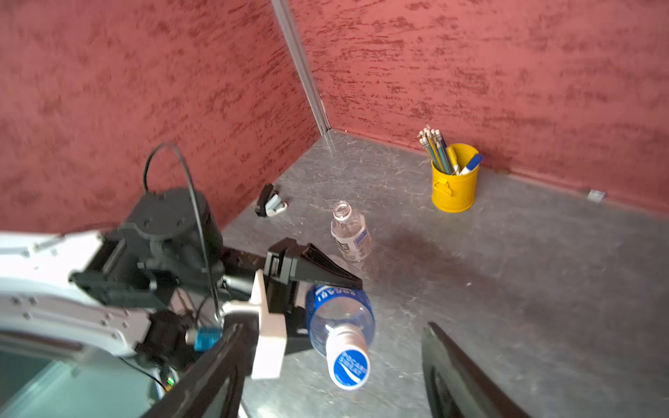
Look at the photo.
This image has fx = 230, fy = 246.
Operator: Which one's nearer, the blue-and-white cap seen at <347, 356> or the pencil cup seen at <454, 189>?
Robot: Between the pencil cup seen at <454, 189> and the blue-and-white cap seen at <347, 356>, the nearer to the camera turns out to be the blue-and-white cap.
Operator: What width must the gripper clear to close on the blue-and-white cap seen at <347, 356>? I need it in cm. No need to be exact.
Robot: To grasp the blue-and-white cap seen at <347, 356>, the gripper must open about 3 centimetres.
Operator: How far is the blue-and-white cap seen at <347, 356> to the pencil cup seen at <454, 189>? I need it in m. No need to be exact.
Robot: The vector from the blue-and-white cap seen at <347, 356> to the pencil cup seen at <454, 189> has a length of 0.44 metres.
